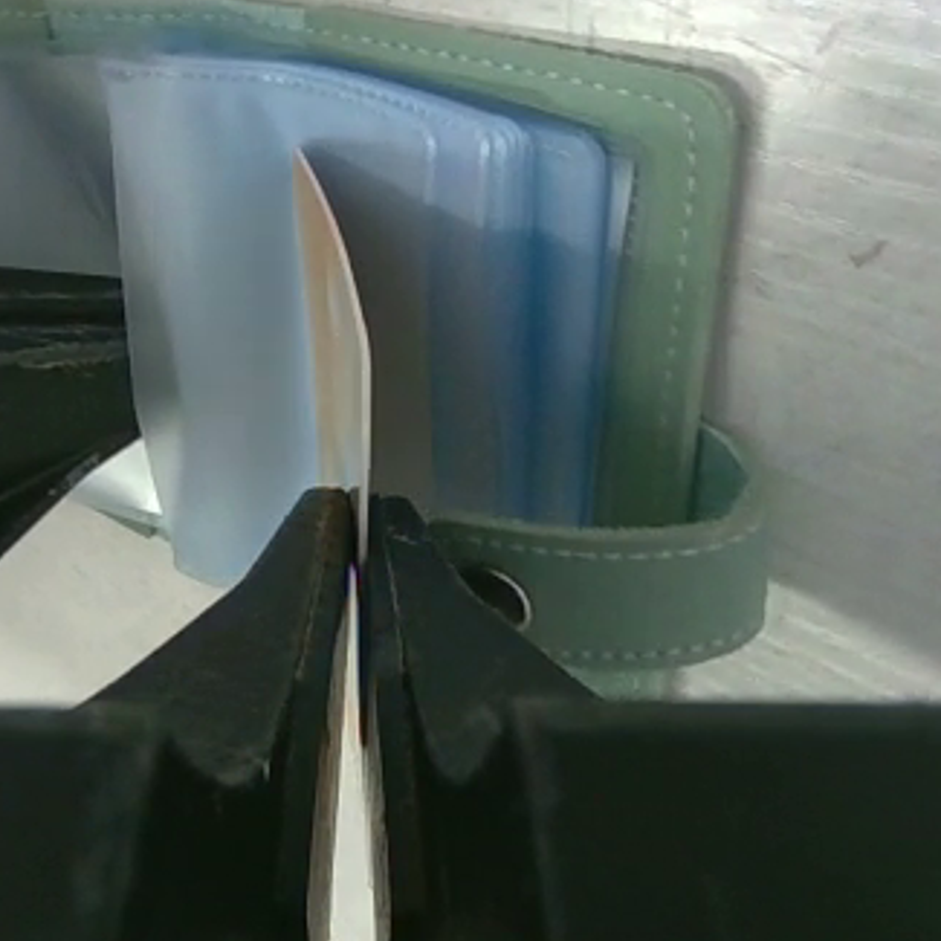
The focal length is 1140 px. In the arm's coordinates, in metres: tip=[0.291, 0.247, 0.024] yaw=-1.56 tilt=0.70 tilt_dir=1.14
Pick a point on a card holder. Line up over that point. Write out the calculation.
Card holder: at (652, 592)
Going straight down, the gripper lands at: (431, 453)
Offset right in the image: about 0.038 m
Offset up in the image: about 0.004 m
Image right, in the arm's axes = (cos(yaw), sin(yaw)) = (cos(-1.56), sin(-1.56)) = (0.011, -1.000)
Image up, in the arm's axes = (-sin(yaw), cos(yaw)) = (1.000, 0.011)
Move = offset right * image right + offset up * image up = 0.038 * (0.011, -1.000) + 0.004 * (1.000, 0.011) = (0.004, -0.038) m
Goal = tip + move = (0.291, 0.247) + (0.004, -0.038) = (0.295, 0.209) m
Length of the move = sqrt(0.004^2 + (-0.038)^2) = 0.038 m
Lined up to begin with (within 0.02 m)? 0.038 >= 0.02, so no
